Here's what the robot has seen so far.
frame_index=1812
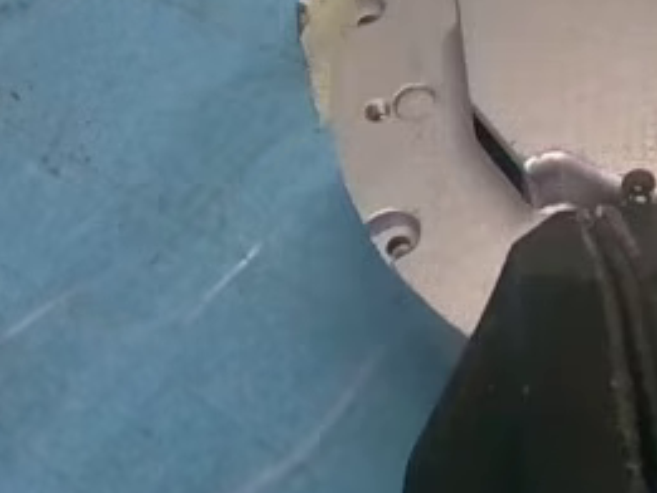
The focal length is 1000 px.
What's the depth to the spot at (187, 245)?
159 millimeters

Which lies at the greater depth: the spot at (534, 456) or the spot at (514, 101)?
The spot at (514, 101)

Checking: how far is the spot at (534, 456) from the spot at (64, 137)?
133 millimeters

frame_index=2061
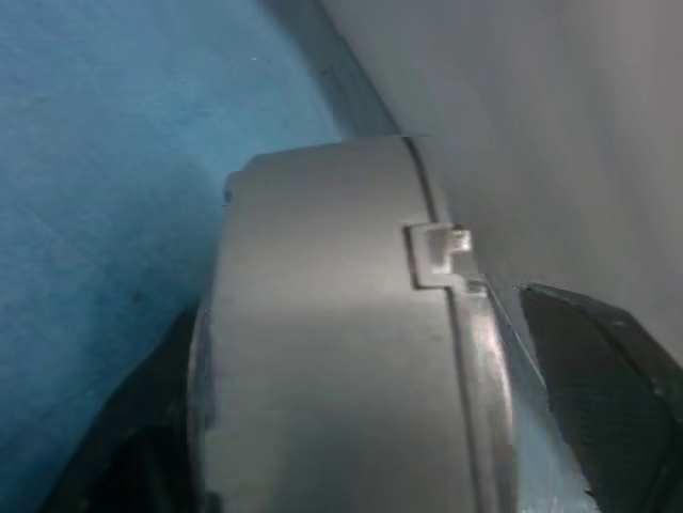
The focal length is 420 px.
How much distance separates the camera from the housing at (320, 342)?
59 millimeters

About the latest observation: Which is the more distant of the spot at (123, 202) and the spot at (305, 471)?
The spot at (123, 202)

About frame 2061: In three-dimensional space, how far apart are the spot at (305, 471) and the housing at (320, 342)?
17 millimeters

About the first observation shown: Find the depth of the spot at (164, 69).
182 millimeters

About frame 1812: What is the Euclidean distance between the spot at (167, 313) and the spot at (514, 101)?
69 millimeters

